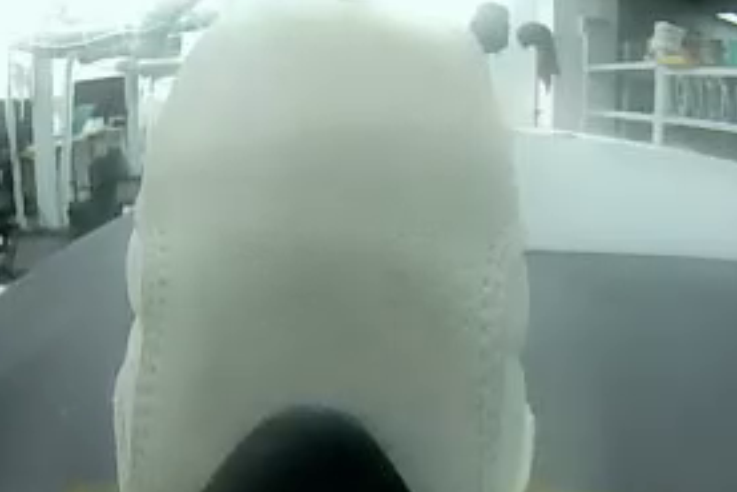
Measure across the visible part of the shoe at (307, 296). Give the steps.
Real size ≈ 5.9 cm
Endpoints: (130, 285), (528, 310)
Size in pixels = √((528 - 130)² + (310 - 285)²) = 399 px
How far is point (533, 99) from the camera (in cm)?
457.6
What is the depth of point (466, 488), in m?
0.08
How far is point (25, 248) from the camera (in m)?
1.86
